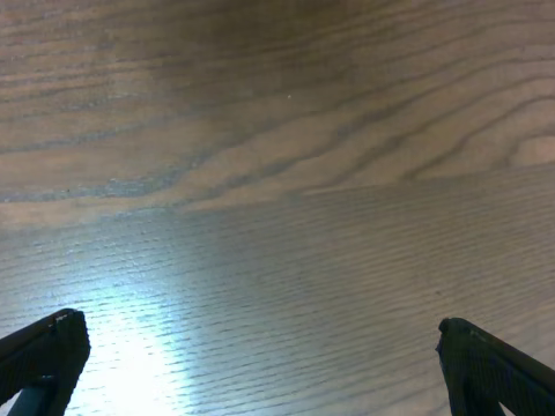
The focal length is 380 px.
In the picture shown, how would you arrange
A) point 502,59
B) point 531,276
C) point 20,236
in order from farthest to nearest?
1. point 531,276
2. point 502,59
3. point 20,236

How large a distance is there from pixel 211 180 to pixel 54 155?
9.0cm

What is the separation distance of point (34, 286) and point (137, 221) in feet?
0.237

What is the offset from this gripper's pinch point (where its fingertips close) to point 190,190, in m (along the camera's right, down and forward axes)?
(-0.048, -0.045, 0.130)

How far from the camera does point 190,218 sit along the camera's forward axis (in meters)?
0.227

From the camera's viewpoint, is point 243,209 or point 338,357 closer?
point 243,209

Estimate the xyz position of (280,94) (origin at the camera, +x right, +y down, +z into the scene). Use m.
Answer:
(0.001, -0.069, 0.227)

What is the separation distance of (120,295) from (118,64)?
0.137 metres

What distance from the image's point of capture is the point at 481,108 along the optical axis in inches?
9.95

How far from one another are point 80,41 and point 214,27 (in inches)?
2.96

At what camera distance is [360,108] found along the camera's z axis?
238mm

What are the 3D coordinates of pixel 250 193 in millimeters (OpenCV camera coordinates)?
(-17, -9, 232)

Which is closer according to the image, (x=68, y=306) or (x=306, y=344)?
(x=68, y=306)

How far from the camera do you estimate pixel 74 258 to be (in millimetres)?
218

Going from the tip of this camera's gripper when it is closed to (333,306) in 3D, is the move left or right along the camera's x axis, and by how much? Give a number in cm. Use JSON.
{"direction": "right", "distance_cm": 4.2}

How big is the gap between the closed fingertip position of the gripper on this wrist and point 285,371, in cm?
17.6

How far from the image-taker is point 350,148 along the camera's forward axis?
0.240m

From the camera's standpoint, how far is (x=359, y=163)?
0.795 feet

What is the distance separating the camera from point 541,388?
6.4 centimetres

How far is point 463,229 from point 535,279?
0.073 meters

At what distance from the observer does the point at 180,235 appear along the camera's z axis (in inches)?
8.97

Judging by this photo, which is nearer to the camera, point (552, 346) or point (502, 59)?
point (502, 59)

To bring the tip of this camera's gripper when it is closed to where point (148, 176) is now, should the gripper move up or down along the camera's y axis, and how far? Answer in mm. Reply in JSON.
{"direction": "up", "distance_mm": 53}

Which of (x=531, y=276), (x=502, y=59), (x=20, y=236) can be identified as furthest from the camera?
(x=531, y=276)

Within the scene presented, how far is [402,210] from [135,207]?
17.1 centimetres

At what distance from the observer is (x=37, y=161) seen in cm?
20.7

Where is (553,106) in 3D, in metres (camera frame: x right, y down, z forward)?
(0.188, -0.069, 0.262)
